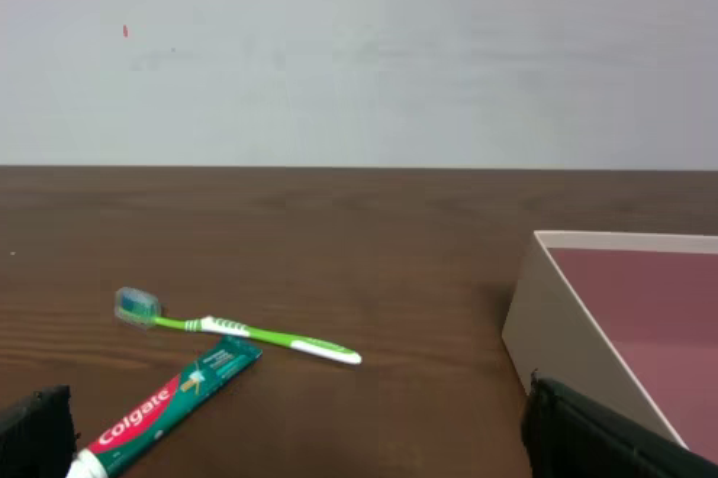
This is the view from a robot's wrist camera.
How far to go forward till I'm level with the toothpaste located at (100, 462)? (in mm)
98
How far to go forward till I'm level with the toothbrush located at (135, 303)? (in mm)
227
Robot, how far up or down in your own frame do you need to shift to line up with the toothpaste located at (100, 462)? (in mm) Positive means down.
+141
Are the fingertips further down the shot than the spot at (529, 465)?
no
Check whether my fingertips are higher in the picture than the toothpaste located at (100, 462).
yes
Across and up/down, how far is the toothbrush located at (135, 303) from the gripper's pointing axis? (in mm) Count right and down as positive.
[-116, +127]
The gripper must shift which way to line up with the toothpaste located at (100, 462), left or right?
left
